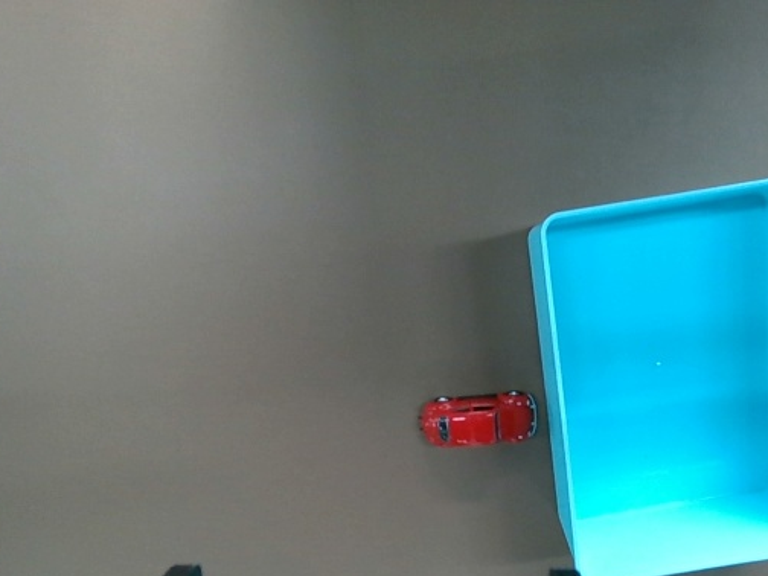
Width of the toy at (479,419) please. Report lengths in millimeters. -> roughly 45 millimeters
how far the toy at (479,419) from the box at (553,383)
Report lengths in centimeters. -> roughly 7.9 centimeters
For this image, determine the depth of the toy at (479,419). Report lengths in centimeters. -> roughly 53.9 centimeters
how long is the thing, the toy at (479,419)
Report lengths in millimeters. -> roughly 109 millimeters
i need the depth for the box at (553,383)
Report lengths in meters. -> roughly 0.501 meters
